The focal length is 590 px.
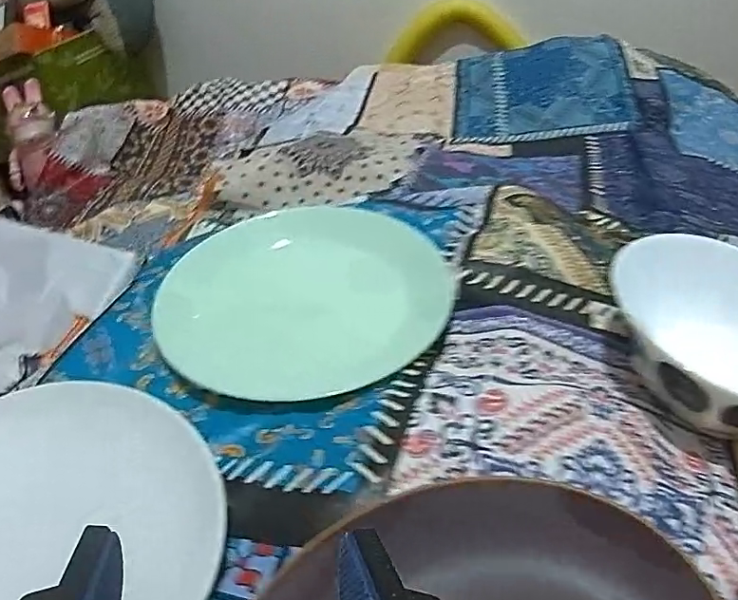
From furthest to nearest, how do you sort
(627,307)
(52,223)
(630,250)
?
(52,223)
(630,250)
(627,307)

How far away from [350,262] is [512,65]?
0.565m

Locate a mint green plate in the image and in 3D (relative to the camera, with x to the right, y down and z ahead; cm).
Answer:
(305, 301), at (-4.0, 0.1, 36.6)

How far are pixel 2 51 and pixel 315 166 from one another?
1.179 meters

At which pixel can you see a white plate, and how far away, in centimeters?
(38, 534), 23.2 centimeters

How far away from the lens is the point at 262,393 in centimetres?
29.1

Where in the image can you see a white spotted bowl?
[726,333]

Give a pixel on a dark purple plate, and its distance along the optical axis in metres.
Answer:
[591,590], 0.192 metres

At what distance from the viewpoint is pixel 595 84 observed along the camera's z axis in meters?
0.710

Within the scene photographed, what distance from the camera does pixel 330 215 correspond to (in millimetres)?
421

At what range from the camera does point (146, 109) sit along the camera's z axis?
3.367 feet

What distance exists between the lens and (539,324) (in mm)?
316

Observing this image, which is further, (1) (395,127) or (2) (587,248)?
(1) (395,127)

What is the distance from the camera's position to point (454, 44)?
4.884 ft

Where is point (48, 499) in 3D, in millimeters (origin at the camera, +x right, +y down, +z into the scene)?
(-157, 97, 247)

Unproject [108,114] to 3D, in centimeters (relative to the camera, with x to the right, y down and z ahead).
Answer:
(-44.3, -35.2, 95.0)

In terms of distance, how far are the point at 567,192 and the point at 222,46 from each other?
143.6cm

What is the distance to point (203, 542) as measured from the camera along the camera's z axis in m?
0.221

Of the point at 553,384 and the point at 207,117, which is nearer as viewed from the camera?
the point at 553,384

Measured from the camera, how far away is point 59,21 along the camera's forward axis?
1.431 m

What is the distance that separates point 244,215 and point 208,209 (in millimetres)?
44
